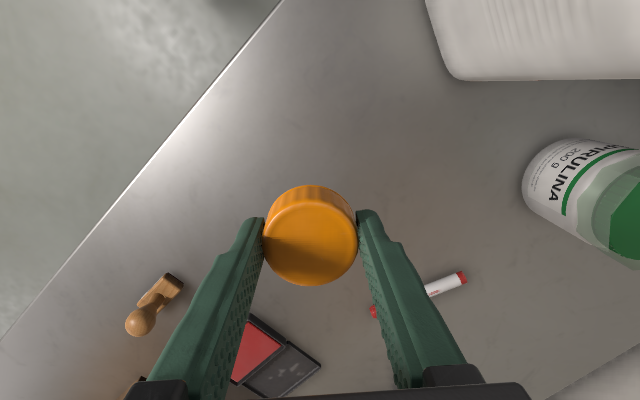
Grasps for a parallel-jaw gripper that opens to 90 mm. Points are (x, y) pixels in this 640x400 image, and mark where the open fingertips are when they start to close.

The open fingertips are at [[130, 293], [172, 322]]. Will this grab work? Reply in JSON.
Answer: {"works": true}

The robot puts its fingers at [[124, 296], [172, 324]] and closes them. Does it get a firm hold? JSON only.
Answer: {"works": true}

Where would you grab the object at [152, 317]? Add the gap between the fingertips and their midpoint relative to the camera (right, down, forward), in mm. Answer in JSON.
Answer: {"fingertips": [[129, 300], [165, 324]], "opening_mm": 52, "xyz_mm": [-212, 139, 386]}

